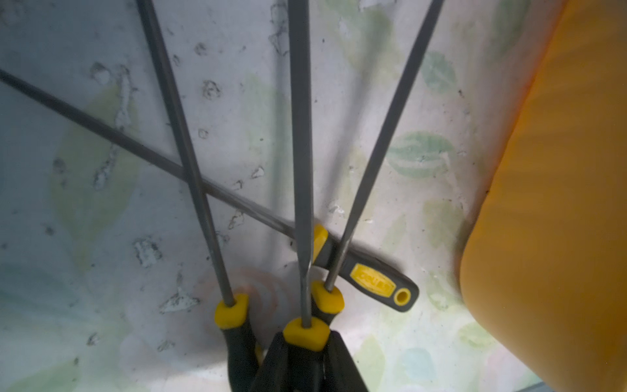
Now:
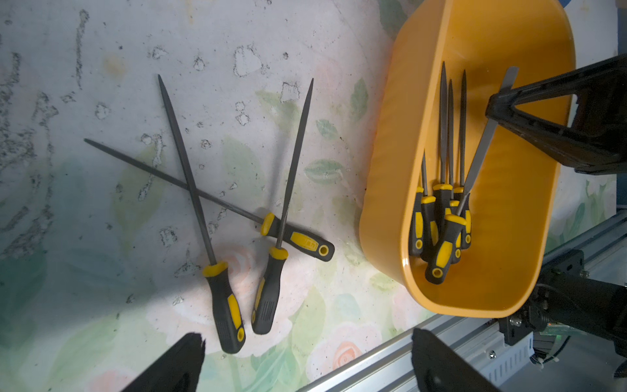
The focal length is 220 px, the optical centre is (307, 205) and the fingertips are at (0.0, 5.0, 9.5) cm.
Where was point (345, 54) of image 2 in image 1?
out of view
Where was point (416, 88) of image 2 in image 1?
out of view
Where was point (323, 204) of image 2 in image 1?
[407, 211]
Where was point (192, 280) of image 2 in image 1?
[187, 318]
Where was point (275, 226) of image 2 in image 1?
[327, 252]
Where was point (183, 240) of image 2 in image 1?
[171, 258]
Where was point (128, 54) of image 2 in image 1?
out of view
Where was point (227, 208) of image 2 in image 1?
[246, 213]
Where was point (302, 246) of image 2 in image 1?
[369, 287]
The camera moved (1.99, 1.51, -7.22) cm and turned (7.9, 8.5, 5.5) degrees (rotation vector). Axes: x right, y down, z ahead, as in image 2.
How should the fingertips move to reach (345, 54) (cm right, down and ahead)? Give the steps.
Match in image 1: out of view, so can't triangulate
Depth: about 18.0 cm
Right of the camera: about 3.1 cm
Down from the camera: about -11.6 cm
Offset = (right, down, depth) - fingertips = (3.1, -11.6, 18.0) - (0.0, 5.0, 9.5) = (3.1, -16.6, 8.5) cm
Would the fingertips close on that exact spot? no
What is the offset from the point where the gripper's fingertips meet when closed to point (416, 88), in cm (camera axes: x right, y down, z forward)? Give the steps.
Match in image 1: out of view, so can't triangulate
Depth: about 14.5 cm
Right of the camera: about 7.2 cm
Down from the camera: about -7.2 cm
Offset = (right, down, depth) - fingertips = (7.2, -7.2, 14.5) - (0.0, 5.0, 9.5) = (7.2, -12.2, 5.0) cm
Would the fingertips close on that exact spot? no
